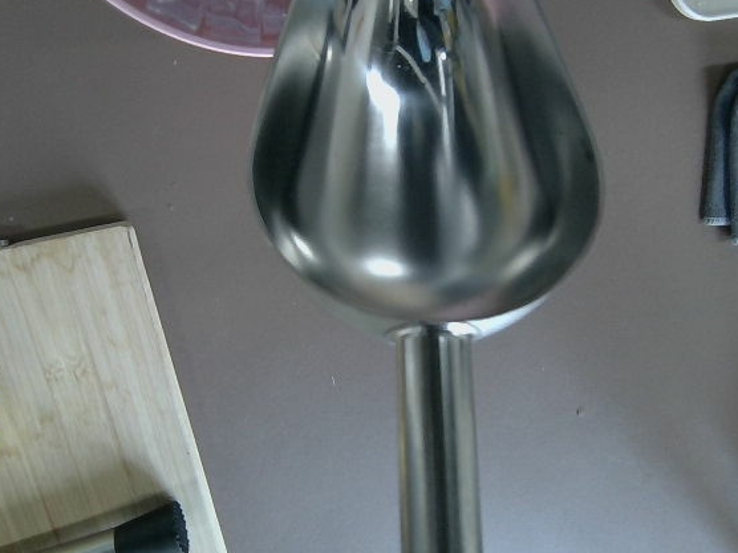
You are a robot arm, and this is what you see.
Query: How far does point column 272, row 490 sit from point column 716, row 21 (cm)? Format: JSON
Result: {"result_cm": 43.8}
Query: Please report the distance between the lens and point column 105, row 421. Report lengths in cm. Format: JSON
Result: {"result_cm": 35.3}
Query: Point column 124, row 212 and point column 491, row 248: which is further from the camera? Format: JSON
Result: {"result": "point column 124, row 212"}
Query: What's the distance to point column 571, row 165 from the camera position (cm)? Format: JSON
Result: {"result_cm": 11.7}
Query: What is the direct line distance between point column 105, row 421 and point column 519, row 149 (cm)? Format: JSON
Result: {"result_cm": 31.8}
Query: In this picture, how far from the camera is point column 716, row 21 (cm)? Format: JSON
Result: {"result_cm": 41.5}
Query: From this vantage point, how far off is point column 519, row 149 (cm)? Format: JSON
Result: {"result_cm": 11.1}
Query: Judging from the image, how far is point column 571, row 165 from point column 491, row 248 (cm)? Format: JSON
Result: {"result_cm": 2.5}
